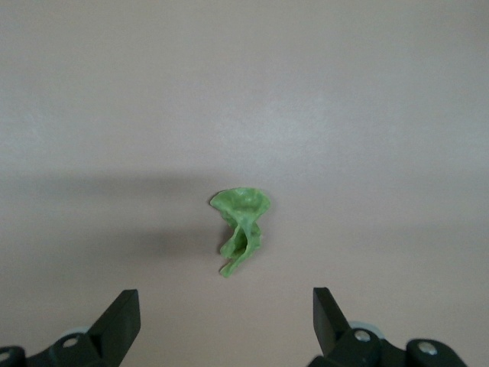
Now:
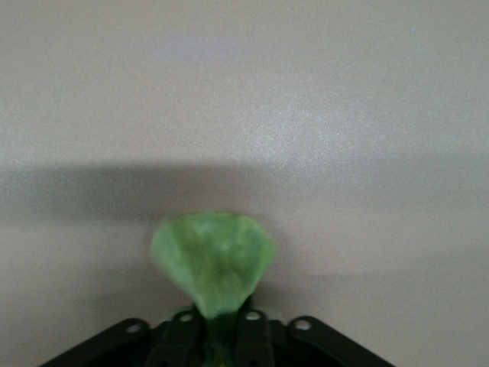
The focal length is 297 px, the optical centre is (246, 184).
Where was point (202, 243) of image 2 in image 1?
[239, 197]
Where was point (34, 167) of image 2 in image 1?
[175, 168]
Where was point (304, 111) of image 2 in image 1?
[277, 149]
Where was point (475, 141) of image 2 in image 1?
[343, 162]
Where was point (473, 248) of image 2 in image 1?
[342, 204]
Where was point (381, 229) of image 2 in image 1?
[306, 196]
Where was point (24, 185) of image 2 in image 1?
[171, 174]
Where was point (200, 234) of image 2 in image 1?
[240, 195]
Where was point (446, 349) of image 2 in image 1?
[331, 244]
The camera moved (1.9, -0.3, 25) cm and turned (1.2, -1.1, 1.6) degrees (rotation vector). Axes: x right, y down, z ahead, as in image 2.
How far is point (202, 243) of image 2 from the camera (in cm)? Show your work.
Match in image 1: (239, 197)
Lens distortion: small
Corrected for the turn = (239, 197) rotated by (-1.2, 1.1, -1.6) degrees = (245, 203)
Shift in x = 245 - 202 = 43 px
Pixels from centre = 245 - 246 = -1 px
Depth = (focal length * move right - pixels from centre * move ahead) / shift = (297 * 1.9 - (-1) * 25) / 43 = (564.3 - (-25)) / 43 = 589.3 / 43 = 13.7 cm
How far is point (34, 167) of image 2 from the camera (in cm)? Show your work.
Match in image 1: (175, 168)
Lens distortion: small
Corrected for the turn = (175, 168) rotated by (-1.2, 1.1, -1.6) degrees = (181, 176)
Shift in x = 181 - 34 = 147 px
Pixels from centre = 181 - 246 = -65 px
Depth = (focal length * move right - pixels from centre * move ahead) / shift = (297 * 1.9 - (-65) * 25) / 147 = (564.3 - (-1625)) / 147 = 2189.3 / 147 = 14.9 cm
